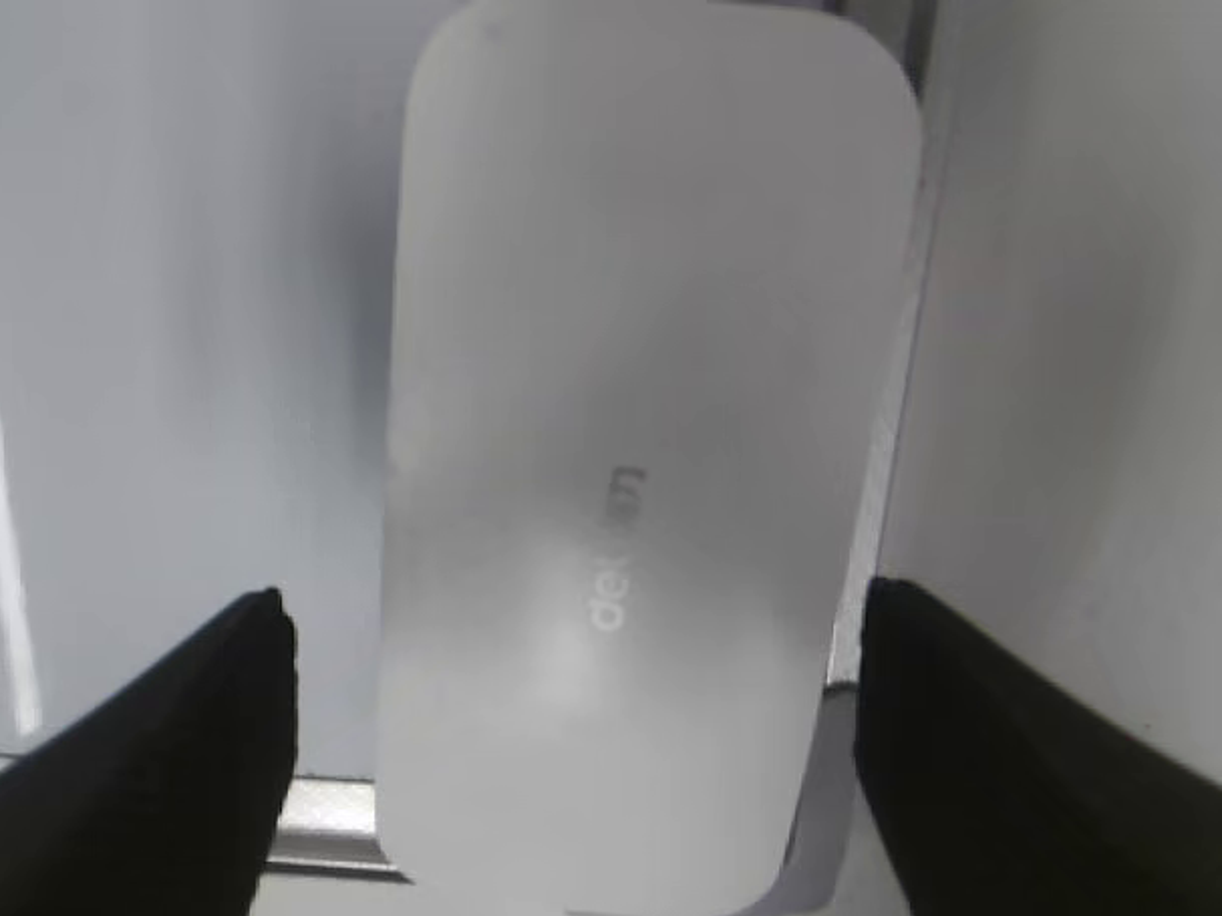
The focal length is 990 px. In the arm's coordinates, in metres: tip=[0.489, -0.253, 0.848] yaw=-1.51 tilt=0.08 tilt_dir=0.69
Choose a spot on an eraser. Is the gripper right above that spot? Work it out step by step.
Eraser: at (639, 464)
Going straight down, the gripper lands at: (576, 577)
Error right in the picture ~ 0.009 m
Error up in the picture ~ 0.016 m
Picture right, in the arm's axes = (cos(yaw), sin(yaw)) = (cos(-1.51), sin(-1.51)) = (0.061, -0.998)
Picture up, in the arm's axes = (-sin(yaw), cos(yaw)) = (0.998, 0.061)
Move = error right * picture right + error up * picture up = 0.009 * (0.061, -0.998) + 0.016 * (0.998, 0.061) = (0.017, -0.008) m
Target = tip + move = (0.489, -0.253) + (0.017, -0.008) = (0.506, -0.261) m
Length of the move = sqrt(0.017**2 + (-0.008)**2) = 0.019 m
Lined up (within 0.02 m)? 0.019 < 0.02, so yes
